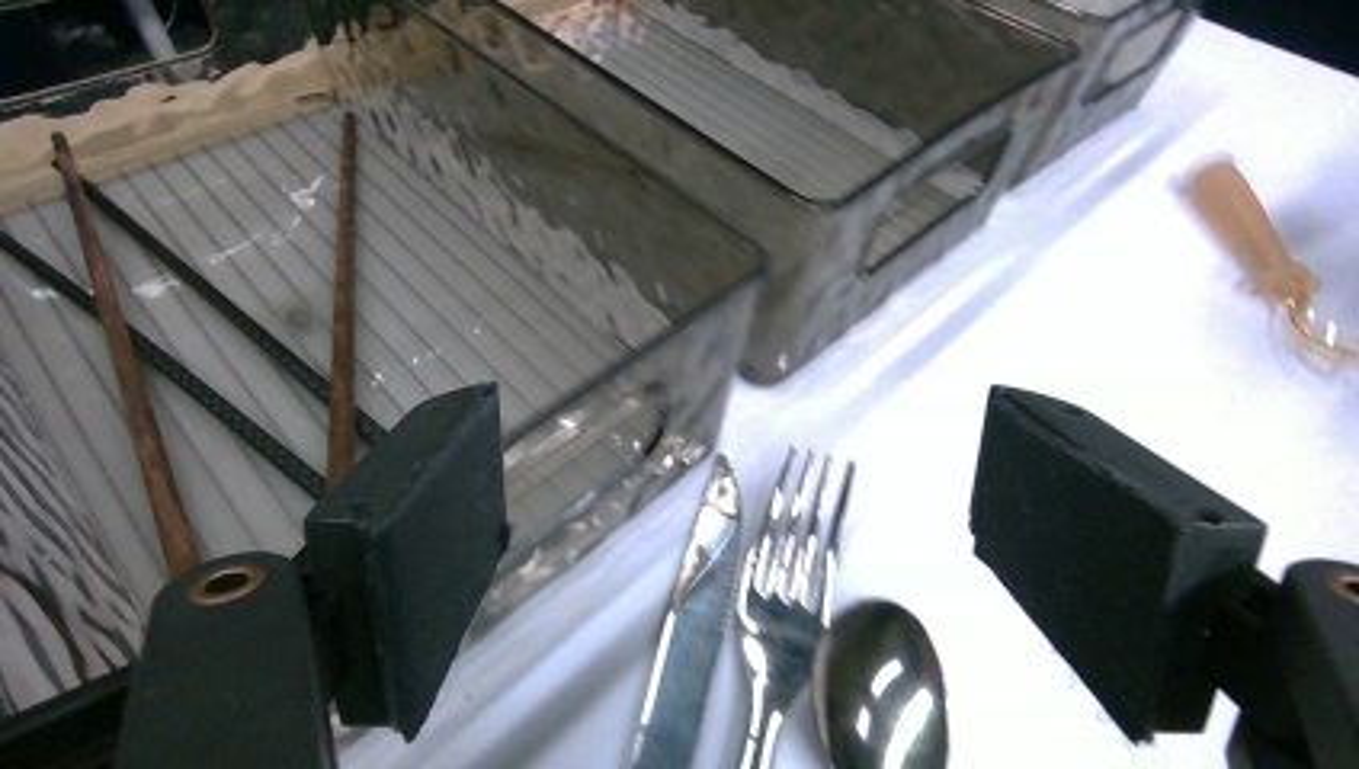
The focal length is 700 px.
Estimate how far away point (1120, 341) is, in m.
0.267
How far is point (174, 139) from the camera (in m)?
0.281
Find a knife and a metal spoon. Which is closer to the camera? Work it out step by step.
Knife: at (706, 587), depth ≈ 19.0 cm
Metal spoon: at (876, 671), depth ≈ 16.3 cm
Compare the depths: 16.3 < 19.0
Closer: metal spoon
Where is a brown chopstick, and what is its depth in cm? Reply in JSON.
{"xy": [168, 507], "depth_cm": 18.7}
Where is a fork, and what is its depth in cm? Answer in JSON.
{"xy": [790, 559], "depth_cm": 19.9}
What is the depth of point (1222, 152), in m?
0.360
